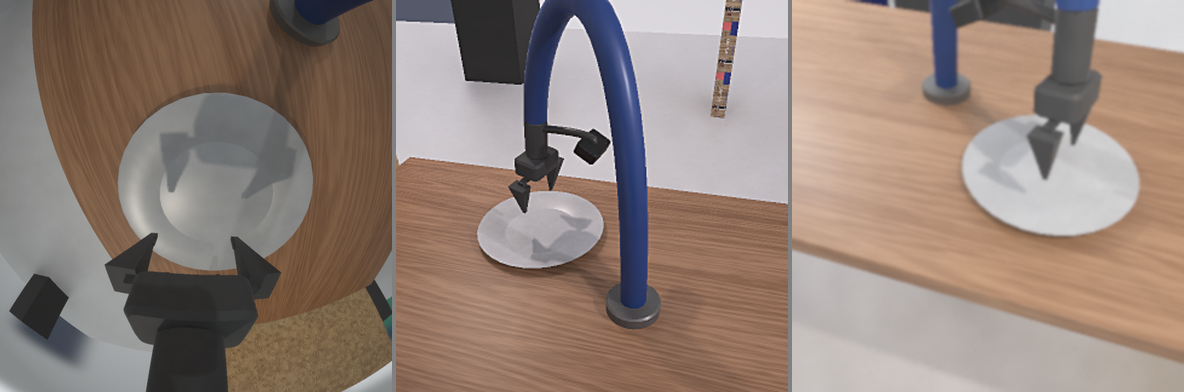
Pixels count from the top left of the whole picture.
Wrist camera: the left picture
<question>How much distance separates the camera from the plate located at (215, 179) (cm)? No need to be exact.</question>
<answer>Estimated at 21 cm.</answer>
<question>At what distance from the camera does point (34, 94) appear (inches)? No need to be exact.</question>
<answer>Point (34, 94) sits about 28 in away.</answer>
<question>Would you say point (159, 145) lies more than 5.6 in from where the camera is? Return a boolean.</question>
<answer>true</answer>
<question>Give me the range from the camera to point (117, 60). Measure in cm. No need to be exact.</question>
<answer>About 15 cm.</answer>
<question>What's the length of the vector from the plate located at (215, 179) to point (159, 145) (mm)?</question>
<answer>approx 76 mm</answer>
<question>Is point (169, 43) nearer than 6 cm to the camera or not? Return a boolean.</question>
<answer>false</answer>
